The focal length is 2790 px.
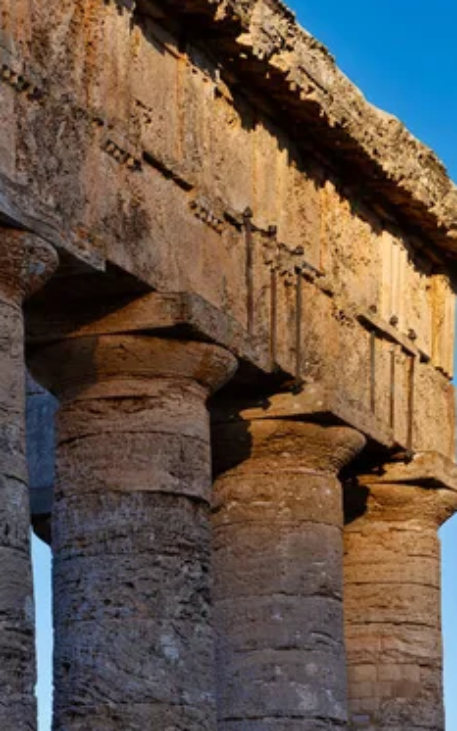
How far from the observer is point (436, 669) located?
2849 centimetres

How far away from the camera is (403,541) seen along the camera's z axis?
28210 mm

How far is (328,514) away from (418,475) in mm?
2493

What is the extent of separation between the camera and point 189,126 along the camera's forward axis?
75.1 ft

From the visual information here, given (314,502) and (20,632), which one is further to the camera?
(314,502)

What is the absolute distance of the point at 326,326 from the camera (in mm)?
25844

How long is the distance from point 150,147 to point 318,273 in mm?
4050

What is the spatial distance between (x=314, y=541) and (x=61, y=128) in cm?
621

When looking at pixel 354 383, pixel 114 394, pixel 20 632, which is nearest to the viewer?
pixel 20 632

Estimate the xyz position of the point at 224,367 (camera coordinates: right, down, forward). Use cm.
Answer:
(-3, 2, 2262)

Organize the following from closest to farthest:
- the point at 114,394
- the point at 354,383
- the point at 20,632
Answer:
the point at 20,632
the point at 114,394
the point at 354,383

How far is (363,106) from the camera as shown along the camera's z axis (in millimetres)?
26372

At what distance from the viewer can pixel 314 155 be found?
85.6 ft

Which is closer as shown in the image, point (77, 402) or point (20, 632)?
point (20, 632)

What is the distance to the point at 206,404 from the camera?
2405cm

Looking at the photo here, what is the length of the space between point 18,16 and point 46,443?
7629 mm

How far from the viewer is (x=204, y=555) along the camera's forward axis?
72.4 ft

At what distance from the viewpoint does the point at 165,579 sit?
848 inches

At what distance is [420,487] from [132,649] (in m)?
7.55

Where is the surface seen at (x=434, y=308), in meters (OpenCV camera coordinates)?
(2.17, -0.60, 29.45)

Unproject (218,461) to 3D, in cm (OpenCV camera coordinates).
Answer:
(-9, 88, 2554)

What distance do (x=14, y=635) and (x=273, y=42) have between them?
7.43 m
